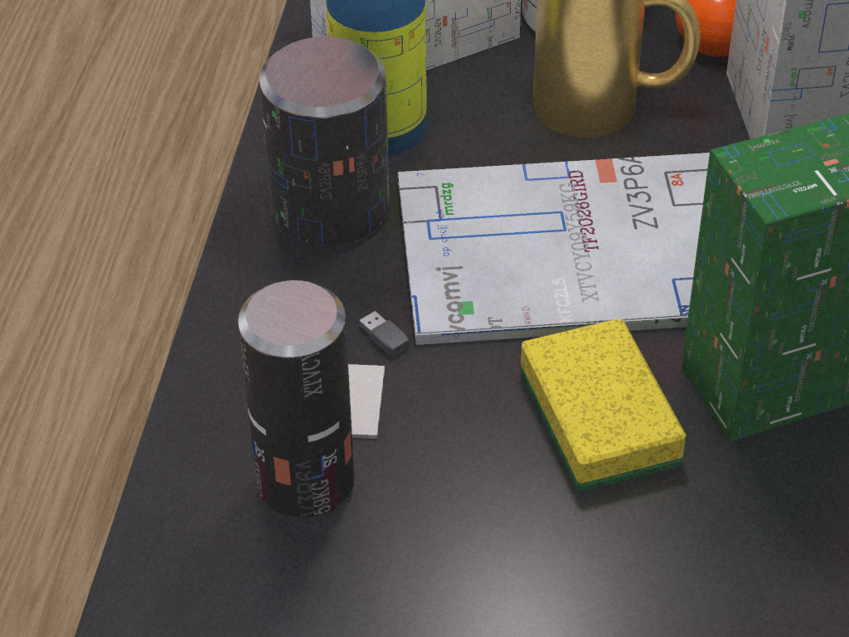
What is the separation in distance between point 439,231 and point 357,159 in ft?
0.250

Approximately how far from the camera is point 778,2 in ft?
3.693

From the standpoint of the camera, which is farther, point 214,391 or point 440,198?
point 440,198

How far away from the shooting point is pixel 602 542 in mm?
993

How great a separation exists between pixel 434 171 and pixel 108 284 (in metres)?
1.107

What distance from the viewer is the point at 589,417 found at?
3.345 feet

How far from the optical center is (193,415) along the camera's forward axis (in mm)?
1057

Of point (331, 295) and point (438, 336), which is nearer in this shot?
point (331, 295)

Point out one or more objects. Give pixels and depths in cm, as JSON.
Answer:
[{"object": "book", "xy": [551, 245], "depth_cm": 113.8}]

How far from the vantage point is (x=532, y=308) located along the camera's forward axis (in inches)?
43.37

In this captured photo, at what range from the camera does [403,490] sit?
1018 mm

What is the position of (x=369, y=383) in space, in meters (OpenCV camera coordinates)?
(-0.031, 0.037, 1.069)

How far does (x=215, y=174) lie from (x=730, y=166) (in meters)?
1.472

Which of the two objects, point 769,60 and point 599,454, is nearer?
point 599,454

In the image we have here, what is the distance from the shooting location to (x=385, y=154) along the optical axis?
44.56 inches

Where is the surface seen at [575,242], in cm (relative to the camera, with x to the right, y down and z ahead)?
(9.2, -4.6, 114.0)

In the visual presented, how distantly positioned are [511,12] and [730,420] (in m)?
0.377

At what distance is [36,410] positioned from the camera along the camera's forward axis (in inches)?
82.14
